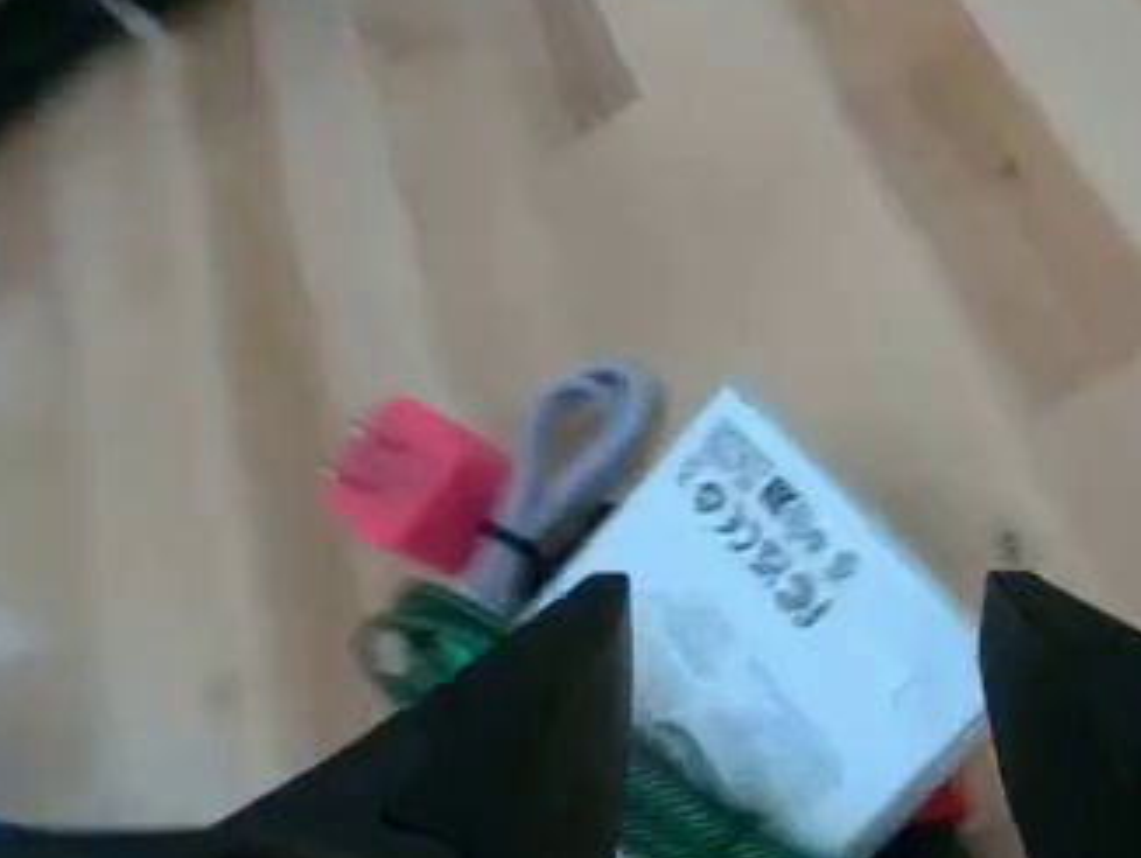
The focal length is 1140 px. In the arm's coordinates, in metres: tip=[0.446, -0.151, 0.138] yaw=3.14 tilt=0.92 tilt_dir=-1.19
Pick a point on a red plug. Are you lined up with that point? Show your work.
Red plug: at (414, 474)
Going straight down, the gripper lands at: (1088, 820)
Error right in the image: about -0.138 m
Error up in the image: about 0.085 m
Image right, in the arm's axes = (cos(yaw), sin(yaw)) = (cos(3.14), sin(3.14)) = (-1.000, 0.002)
Image up, in the arm's axes = (-sin(yaw), cos(yaw)) = (-0.002, -1.000)
Move = error right * image right + error up * image up = -0.138 * (-1.000, 0.002) + 0.085 * (-0.002, -1.000) = (0.138, -0.085) m
Goal = tip + move = (0.446, -0.151) + (0.138, -0.085) = (0.584, -0.236) m
Distance to move = sqrt(0.138^2 + (-0.085)^2) = 0.162 m
Lined up (within 0.02 m)? 0.162 >= 0.02, so no
